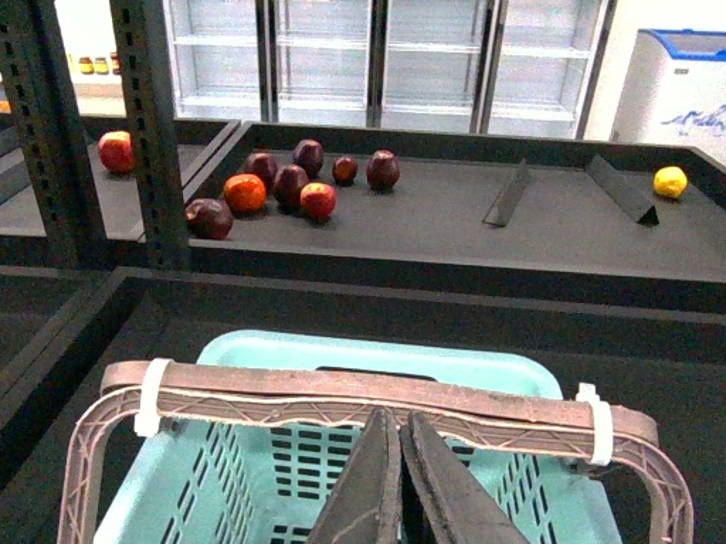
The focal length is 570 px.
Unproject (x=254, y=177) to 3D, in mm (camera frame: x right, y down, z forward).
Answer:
(-234, -202, 1226)

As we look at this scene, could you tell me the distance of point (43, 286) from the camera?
31.69 inches

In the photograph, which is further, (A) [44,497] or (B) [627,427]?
(A) [44,497]

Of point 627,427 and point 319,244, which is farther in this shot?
point 319,244

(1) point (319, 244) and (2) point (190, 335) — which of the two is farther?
(1) point (319, 244)

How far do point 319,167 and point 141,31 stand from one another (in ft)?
2.454

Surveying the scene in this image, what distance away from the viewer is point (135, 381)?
25.9 centimetres

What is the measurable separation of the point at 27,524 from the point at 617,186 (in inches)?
51.76

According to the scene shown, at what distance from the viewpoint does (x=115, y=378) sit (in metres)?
0.264

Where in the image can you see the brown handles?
(375, 401)

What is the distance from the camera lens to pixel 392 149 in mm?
1548

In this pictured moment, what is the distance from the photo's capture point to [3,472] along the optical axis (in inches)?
20.60

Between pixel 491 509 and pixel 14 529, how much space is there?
1.861 feet

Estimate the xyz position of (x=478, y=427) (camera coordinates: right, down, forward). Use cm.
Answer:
(5.1, 6.9, 24.8)

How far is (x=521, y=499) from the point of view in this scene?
0.419 meters

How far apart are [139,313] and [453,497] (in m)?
0.766

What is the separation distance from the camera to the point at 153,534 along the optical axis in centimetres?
32.8

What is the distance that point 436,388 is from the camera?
25.3cm
